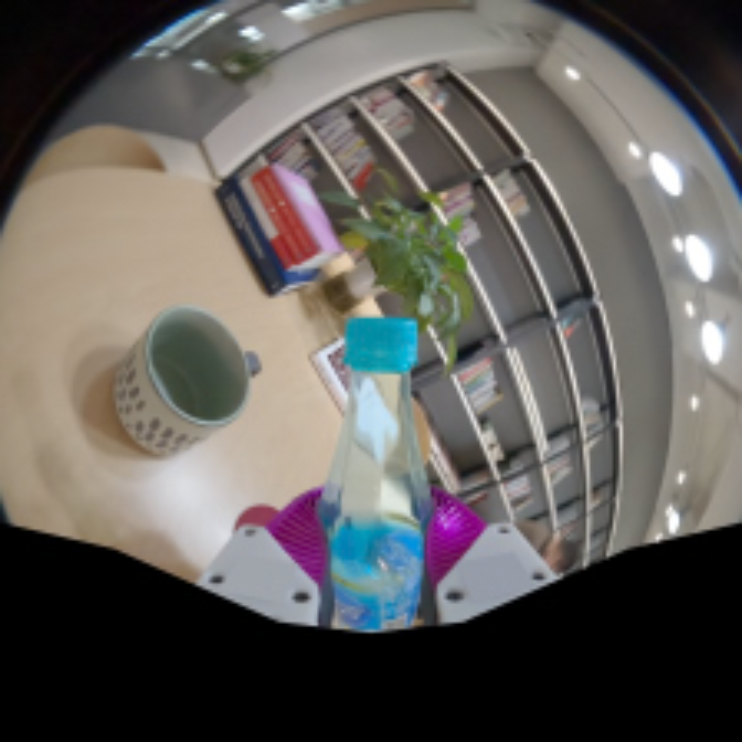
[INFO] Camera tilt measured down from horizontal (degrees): 19
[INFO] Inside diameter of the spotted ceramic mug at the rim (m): 0.091
